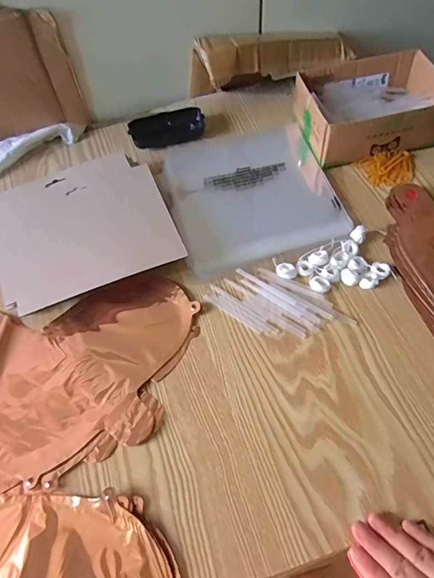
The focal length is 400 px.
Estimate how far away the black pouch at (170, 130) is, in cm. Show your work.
Opposite edges: (128, 134), (204, 116)
Actual size ≈ 11.9 cm
Size in pixels = √((204 - 128)² + (134 - 116)²) = 78 px
Distance from the camera = focal length × actual size / size in pixels = 400 × 11.9 / 78 = 61.0 cm
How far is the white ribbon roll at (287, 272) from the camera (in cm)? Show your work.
Opposite edges: (275, 271), (297, 271)
Actual size ≈ 2.5 cm
Size in pixels = 297 - 275 = 22 px
Distance from the camera = focal length × actual size / size in pixels = 400 × 2.5 / 22 = 45.5 cm
